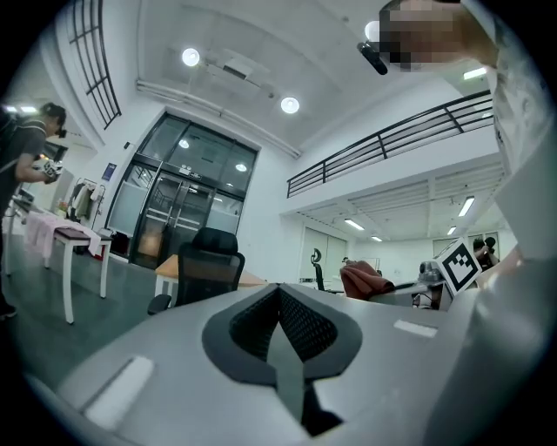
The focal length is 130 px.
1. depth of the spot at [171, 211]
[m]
2.7 m
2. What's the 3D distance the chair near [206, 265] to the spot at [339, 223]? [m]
4.3 m
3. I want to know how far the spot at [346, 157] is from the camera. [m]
2.6 m
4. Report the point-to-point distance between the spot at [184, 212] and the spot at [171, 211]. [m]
0.4 m
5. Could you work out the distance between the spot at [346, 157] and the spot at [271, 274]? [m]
3.6 m
